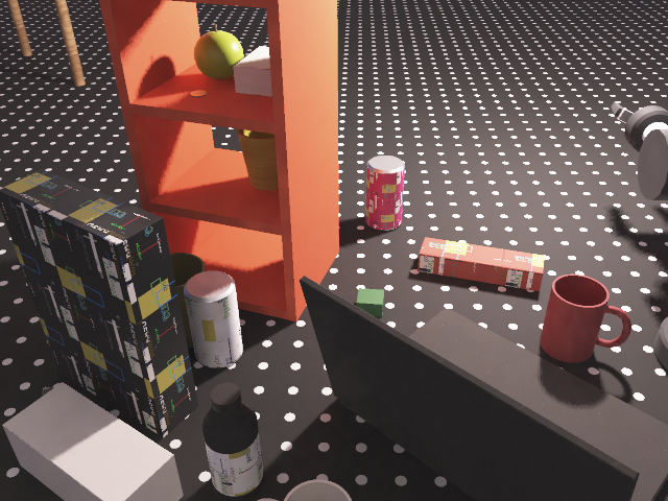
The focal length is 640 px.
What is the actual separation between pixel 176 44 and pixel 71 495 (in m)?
0.604

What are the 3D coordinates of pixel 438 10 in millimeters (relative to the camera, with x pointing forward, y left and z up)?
(2442, -401, 916)

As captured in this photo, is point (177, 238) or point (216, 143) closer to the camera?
point (177, 238)

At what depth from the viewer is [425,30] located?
7.282 feet

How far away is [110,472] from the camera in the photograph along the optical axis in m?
0.648

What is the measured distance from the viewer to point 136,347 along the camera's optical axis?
2.284ft

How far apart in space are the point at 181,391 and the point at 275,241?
1.267ft

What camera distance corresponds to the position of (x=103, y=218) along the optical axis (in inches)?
25.74

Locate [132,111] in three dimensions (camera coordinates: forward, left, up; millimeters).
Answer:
(840, 266, 183)

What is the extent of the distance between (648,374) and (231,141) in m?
1.000

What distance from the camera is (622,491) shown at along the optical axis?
1.579ft

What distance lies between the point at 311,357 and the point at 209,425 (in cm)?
25.8

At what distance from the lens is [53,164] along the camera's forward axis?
4.558 feet

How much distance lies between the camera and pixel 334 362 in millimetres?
743

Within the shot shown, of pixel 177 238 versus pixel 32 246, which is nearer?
pixel 32 246

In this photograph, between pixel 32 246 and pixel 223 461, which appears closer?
pixel 223 461

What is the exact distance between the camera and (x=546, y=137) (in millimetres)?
1479
